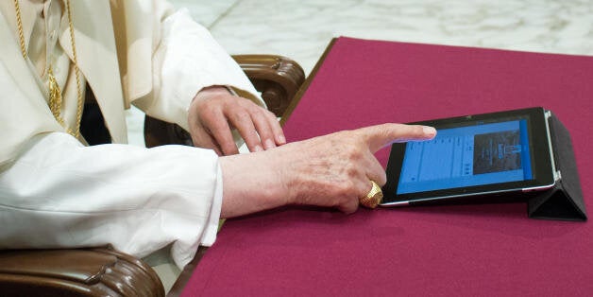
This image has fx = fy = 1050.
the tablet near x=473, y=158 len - 0.22 m
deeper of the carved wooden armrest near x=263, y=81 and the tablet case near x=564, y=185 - The carved wooden armrest
